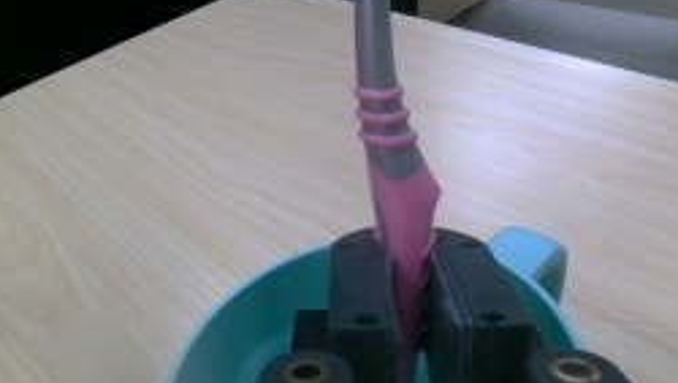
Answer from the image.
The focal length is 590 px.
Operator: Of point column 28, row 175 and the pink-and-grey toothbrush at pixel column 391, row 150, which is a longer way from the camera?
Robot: point column 28, row 175
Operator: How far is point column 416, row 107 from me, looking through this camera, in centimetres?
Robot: 39.5 centimetres
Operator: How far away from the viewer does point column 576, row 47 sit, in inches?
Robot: 73.7 inches
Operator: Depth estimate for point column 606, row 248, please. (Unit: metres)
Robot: 0.269 metres
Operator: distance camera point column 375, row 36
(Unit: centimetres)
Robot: 9.5 centimetres
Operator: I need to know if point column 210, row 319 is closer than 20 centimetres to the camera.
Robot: yes
